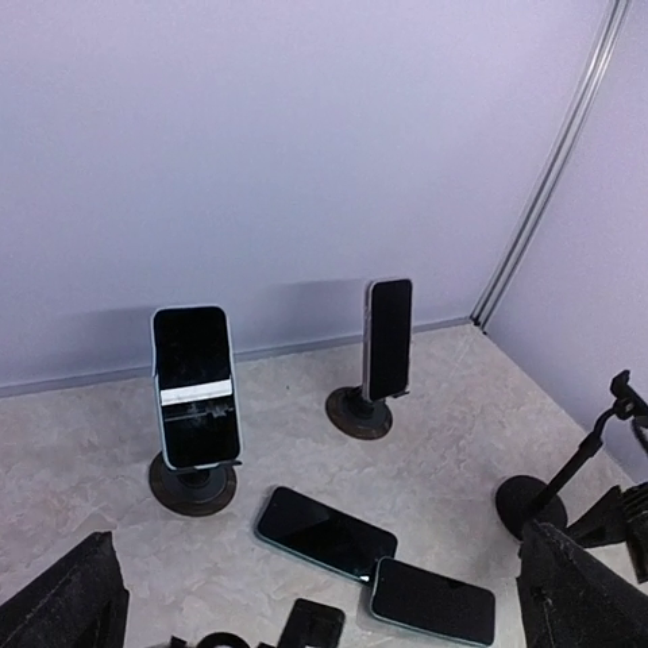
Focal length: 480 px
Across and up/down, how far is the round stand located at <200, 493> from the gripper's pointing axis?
left: 0.116m; down: 0.268m
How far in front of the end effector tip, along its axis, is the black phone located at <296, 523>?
0.263m
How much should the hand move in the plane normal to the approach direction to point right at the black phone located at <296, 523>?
left: 0.019m; down: 0.298m
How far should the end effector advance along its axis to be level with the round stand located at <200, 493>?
0.274m
